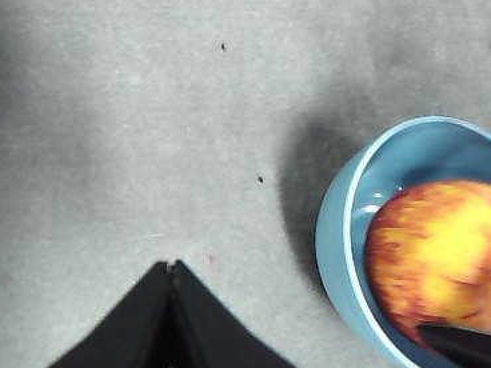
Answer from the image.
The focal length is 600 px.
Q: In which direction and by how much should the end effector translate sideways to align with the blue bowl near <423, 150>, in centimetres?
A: right: 12.4 centimetres
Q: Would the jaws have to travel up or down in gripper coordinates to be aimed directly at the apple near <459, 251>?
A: down
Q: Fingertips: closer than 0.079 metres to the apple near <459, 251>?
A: no
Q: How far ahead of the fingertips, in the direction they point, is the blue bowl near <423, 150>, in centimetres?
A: ~17.7 centimetres
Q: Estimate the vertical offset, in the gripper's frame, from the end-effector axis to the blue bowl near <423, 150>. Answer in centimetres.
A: down: 3.0 centimetres
